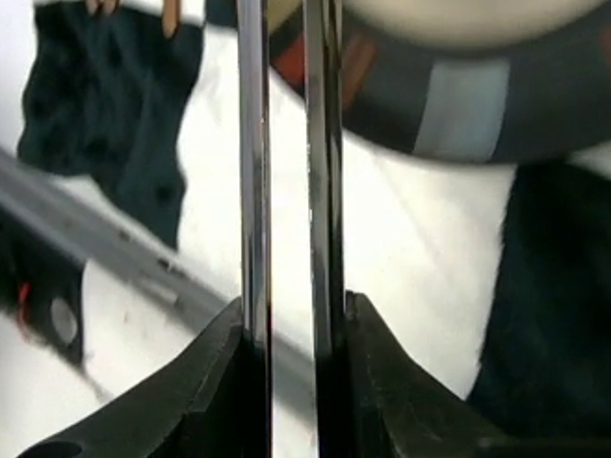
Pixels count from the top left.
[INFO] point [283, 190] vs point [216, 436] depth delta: 19 cm
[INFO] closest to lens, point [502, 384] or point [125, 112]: point [502, 384]
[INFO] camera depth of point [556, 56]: 18 cm
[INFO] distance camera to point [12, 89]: 47 cm
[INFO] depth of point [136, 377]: 44 cm
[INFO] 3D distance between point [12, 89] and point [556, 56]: 39 cm
